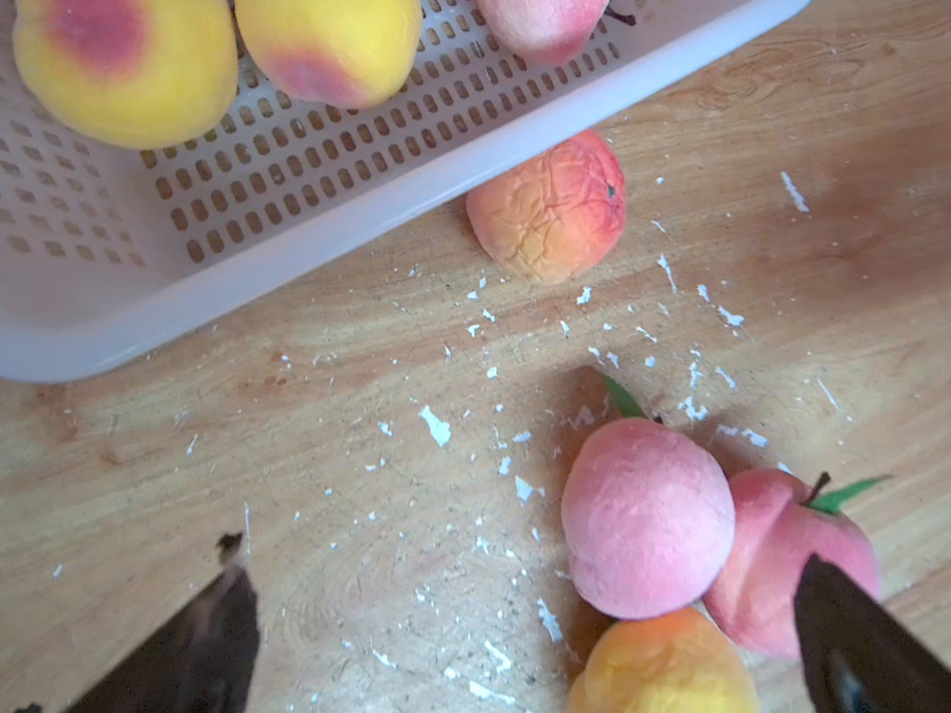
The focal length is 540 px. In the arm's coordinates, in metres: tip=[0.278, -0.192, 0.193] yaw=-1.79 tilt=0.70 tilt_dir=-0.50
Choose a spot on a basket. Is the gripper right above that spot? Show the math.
Basket: pixel (58, 247)
Where the gripper would land: (426, 475)
Error right in the picture ≈ -0.135 m
Error up in the picture ≈ 0.083 m
Picture right, in the arm's axes = (cos(yaw), sin(yaw)) = (cos(-1.79), sin(-1.79)) = (-0.217, -0.976)
Picture up, in the arm's axes = (-sin(yaw), cos(yaw)) = (0.976, -0.217)
Move = error right × picture right + error up × picture up = -0.135 × (-0.217, -0.976) + 0.083 × (0.976, -0.217) = (0.110, 0.114) m
Target = tip + move = (0.278, -0.192) + (0.110, 0.114) = (0.388, -0.078) m
Length of the move = √(0.110² + 0.114²) = 0.158 m
Lined up (within 0.02 m)? 0.158 ≥ 0.02, so no
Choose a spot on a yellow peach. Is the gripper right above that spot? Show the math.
Yellow peach: pixel (123, 31)
Where the gripper would land: (426, 475)
Error right in the picture ≈ -0.117 m
Error up in the picture ≈ 0.154 m
Picture right, in the arm's axes = (cos(yaw), sin(yaw)) = (cos(-1.79), sin(-1.79)) = (-0.217, -0.976)
Picture up, in the arm's axes = (-sin(yaw), cos(yaw)) = (0.976, -0.217)
Move = error right × picture right + error up × picture up = -0.117 × (-0.217, -0.976) + 0.154 × (0.976, -0.217) = (0.176, 0.081) m
Target = tip + move = (0.278, -0.192) + (0.176, 0.081) = (0.454, -0.111) m
Length of the move = √(0.176² + 0.081²) = 0.194 m
Lined up (within 0.02 m)? 0.194 ≥ 0.02, so no
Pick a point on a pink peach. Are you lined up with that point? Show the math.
Pink peach: pixel (647, 493)
Where the gripper would land: (426, 475)
Error right in the picture ≈ 0.080 m
Error up in the picture ≈ -0.002 m
Picture right, in the arm's axes = (cos(yaw), sin(yaw)) = (cos(-1.79), sin(-1.79)) = (-0.217, -0.976)
Picture up, in the arm's axes = (-sin(yaw), cos(yaw)) = (0.976, -0.217)
Move = error right × picture right + error up × picture up = 0.080 × (-0.217, -0.976) + (-0.002) × (0.976, -0.217) = (-0.019, -0.078) m
Target = tip + move = (0.278, -0.192) + (-0.019, -0.078) = (0.259, -0.270) m
Length of the move = √((-0.019)² + (-0.078)²) = 0.080 m
Lined up (within 0.02 m)? 0.080 ≥ 0.02, so no
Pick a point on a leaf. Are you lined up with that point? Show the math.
Leaf: pixel (825, 502)
Where the gripper would land: (426, 475)
Error right in the picture ≈ 0.183 m
Error up in the picture ≈ -0.012 m
Picture right, in the arm's axes = (cos(yaw), sin(yaw)) = (cos(-1.79), sin(-1.79)) = (-0.217, -0.976)
Picture up, in the arm's axes = (-sin(yaw), cos(yaw)) = (0.976, -0.217)
Move = error right × picture right + error up × picture up = 0.183 × (-0.217, -0.976) + (-0.012) × (0.976, -0.217) = (-0.051, -0.176) m
Target = tip + move = (0.278, -0.192) + (-0.051, -0.176) = (0.227, -0.368) m
Length of the move = √((-0.051)² + (-0.176)²) = 0.183 m
Lined up (within 0.02 m)? 0.183 ≥ 0.02, so no
